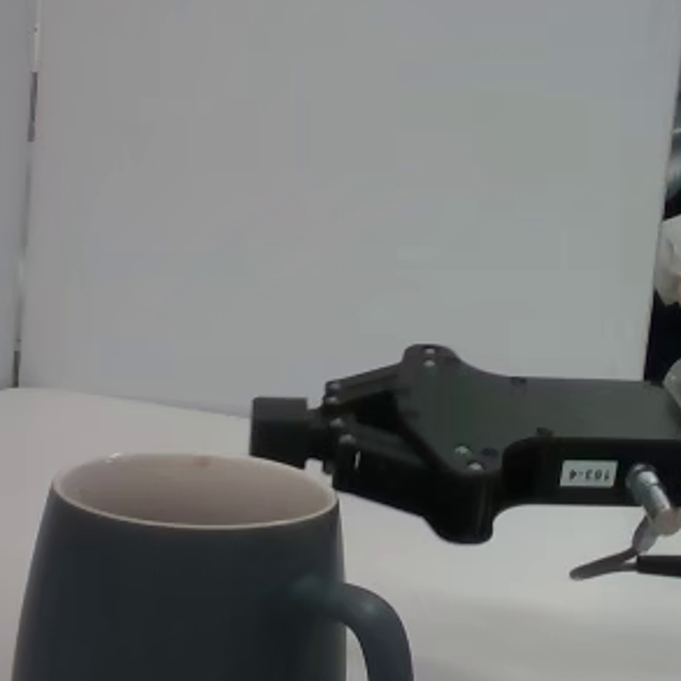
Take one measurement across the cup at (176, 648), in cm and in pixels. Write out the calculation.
True size ≈ 10.6 cm
Edges: (17, 648), (407, 648)
Apparent size = 407 - 17 = 390 px
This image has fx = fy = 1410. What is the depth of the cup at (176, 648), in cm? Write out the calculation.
Depth = focal length × true size / apparent size = 1410 × 10.6 / 390 = 38.3 cm
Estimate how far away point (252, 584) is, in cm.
36.5
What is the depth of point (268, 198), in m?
0.833
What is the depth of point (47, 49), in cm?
85.4
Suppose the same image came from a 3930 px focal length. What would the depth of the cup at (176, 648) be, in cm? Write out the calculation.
Depth = focal length × true size / apparent size = 3930 × 10.6 / 390 = 106.8 cm
